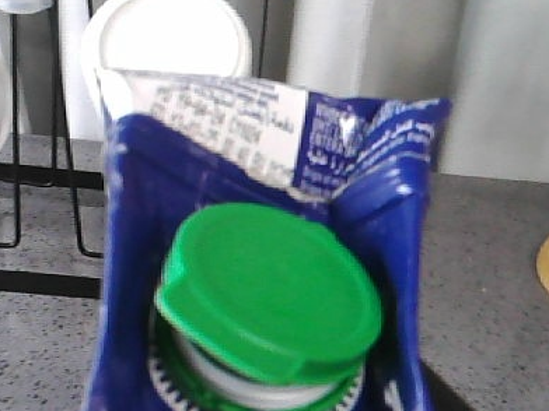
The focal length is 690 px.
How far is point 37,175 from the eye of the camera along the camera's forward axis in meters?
0.491

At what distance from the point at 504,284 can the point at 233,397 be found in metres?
0.386

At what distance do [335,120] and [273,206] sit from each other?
2.1cm

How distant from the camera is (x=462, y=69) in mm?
534

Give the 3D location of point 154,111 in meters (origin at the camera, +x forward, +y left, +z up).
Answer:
(0.113, 0.019, 0.015)

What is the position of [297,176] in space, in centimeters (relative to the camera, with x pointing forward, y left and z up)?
(11.7, -0.4, 0.5)

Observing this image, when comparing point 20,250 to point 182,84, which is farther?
point 20,250

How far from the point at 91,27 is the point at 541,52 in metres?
0.336

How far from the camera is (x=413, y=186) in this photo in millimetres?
96

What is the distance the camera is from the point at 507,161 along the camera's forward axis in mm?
554

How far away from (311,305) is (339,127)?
4.3 centimetres

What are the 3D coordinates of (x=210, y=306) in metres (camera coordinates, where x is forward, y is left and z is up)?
(0.083, 0.008, -0.012)

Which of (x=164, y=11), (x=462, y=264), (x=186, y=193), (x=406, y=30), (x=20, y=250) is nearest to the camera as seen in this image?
(x=186, y=193)

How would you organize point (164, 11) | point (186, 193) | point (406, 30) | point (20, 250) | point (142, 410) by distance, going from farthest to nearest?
point (406, 30) → point (20, 250) → point (164, 11) → point (186, 193) → point (142, 410)

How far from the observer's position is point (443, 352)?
1.249ft

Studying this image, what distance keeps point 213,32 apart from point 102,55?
50mm

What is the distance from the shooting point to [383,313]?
0.310 feet

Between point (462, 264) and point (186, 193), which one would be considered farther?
point (462, 264)

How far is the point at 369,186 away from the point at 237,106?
0.029 meters

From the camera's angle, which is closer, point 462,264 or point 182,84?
point 182,84

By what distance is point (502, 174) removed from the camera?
0.560 metres

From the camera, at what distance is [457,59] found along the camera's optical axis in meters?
0.539

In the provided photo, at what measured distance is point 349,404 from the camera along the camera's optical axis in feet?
0.291
